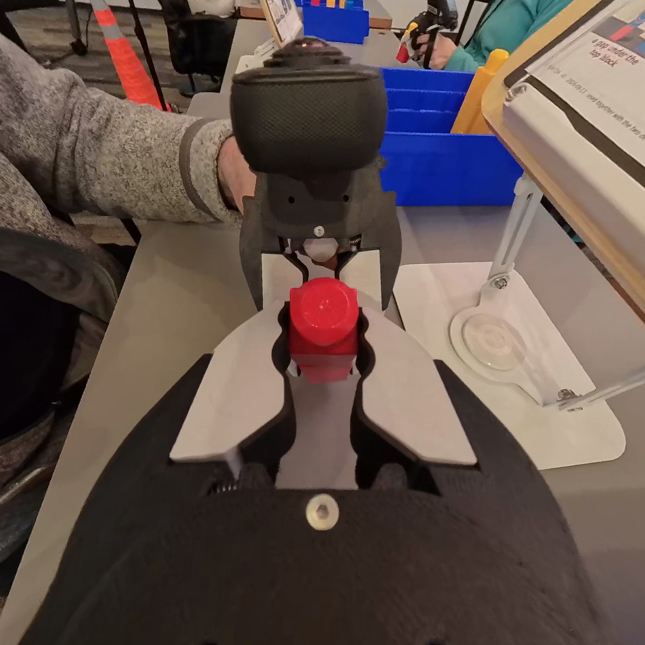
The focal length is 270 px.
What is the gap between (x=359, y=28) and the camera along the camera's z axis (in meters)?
1.17

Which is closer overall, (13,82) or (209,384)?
(209,384)

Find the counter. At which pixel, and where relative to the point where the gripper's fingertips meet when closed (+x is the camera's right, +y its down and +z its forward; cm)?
(167, 314), offset (-15.7, -0.1, 12.9)

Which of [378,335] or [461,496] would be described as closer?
[461,496]

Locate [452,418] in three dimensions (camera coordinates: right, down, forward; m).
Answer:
(0.035, 0.026, 0.073)

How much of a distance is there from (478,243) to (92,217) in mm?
1910

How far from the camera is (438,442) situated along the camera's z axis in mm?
67

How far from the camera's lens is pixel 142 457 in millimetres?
63

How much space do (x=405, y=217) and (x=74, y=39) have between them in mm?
4476

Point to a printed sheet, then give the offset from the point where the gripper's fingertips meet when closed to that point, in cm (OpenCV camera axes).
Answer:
[608,87], offset (16.5, -12.8, 1.1)

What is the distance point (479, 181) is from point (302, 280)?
13.68 inches

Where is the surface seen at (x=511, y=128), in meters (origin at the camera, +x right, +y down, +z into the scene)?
(0.130, -0.134, 0.186)

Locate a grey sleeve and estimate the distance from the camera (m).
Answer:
(97, 150), 0.264 m

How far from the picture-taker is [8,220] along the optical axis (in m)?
0.23

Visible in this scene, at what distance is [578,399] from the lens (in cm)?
20.3

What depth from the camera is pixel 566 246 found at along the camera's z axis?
378 millimetres

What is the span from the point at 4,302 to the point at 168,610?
0.33 meters

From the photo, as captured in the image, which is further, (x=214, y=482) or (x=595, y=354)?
(x=595, y=354)

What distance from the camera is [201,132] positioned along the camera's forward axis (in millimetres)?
216

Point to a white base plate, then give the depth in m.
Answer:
(523, 419), 0.239 m

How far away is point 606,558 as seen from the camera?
192 millimetres
